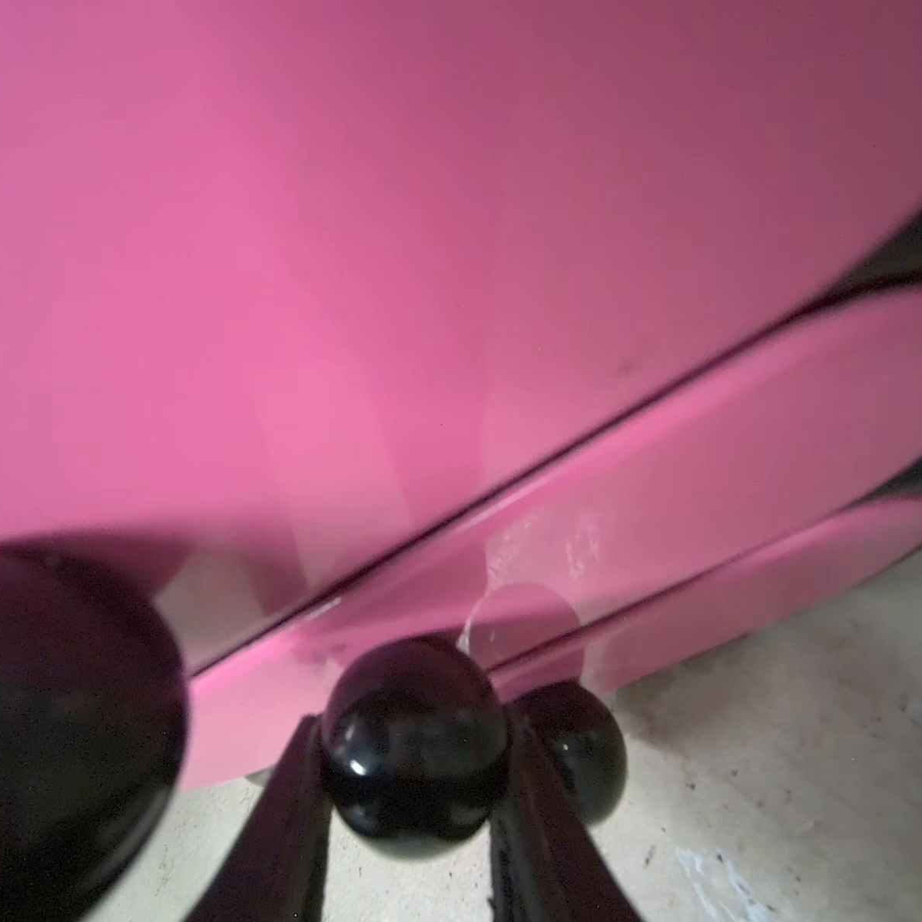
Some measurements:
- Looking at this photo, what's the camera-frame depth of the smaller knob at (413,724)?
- around 7.3 cm
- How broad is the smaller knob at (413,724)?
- around 2.7 cm
